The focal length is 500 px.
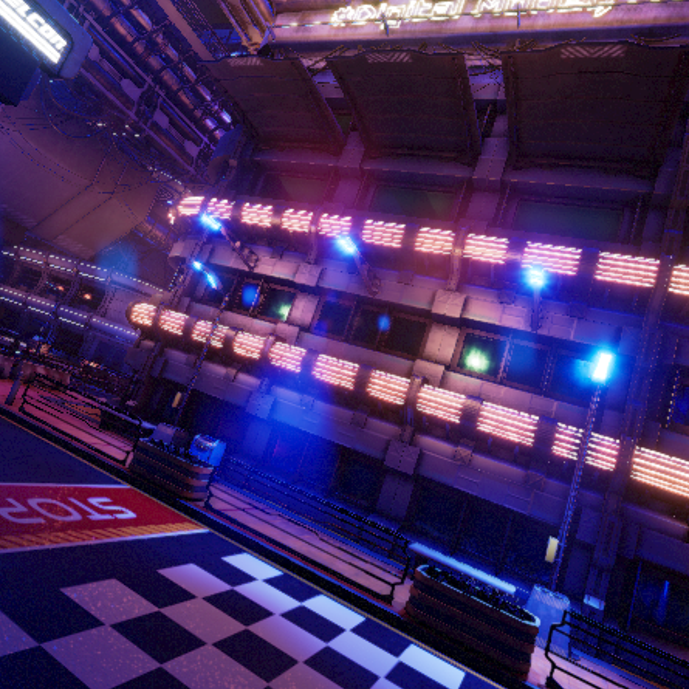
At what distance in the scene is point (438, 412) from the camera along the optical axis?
13679 millimetres

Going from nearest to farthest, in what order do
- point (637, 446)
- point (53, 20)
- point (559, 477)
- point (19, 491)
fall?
point (53, 20) → point (19, 491) → point (637, 446) → point (559, 477)

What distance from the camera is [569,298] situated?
14105 millimetres

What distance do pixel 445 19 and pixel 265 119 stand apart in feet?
23.8

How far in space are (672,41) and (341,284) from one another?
12.2m

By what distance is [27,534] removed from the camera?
24.9 ft

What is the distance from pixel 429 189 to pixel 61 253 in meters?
46.5

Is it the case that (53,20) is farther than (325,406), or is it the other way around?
(325,406)

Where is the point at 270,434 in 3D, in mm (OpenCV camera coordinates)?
(-2490, 2911, 16588)

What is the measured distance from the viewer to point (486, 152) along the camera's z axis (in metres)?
15.8

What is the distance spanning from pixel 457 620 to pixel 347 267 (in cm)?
1075

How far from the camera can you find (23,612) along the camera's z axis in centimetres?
568

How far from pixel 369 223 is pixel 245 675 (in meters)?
12.7

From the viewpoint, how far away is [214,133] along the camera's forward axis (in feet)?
99.2

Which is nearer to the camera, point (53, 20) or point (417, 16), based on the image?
point (53, 20)

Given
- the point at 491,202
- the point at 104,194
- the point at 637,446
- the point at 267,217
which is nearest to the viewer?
the point at 637,446

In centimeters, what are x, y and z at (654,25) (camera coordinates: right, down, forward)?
(901, -934, 1417)

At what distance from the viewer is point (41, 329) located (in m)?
45.9

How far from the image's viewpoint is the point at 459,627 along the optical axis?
926cm

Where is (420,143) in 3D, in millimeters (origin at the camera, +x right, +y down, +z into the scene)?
(2542, -6840, 16383)

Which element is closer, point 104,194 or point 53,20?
point 53,20

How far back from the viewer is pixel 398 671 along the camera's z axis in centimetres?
781

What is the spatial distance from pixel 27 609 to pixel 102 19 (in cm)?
2608
